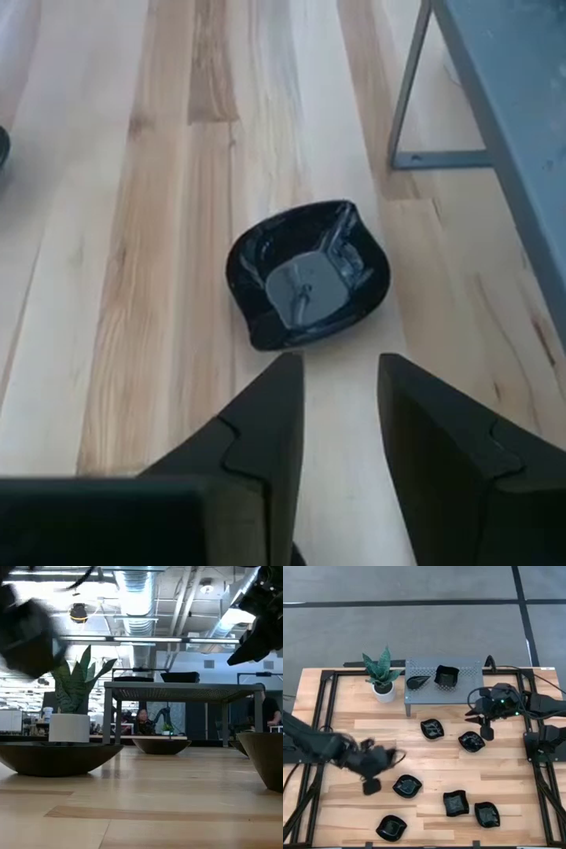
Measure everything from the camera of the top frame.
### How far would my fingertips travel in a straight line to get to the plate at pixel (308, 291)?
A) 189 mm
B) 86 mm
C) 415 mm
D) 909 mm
A) 189 mm

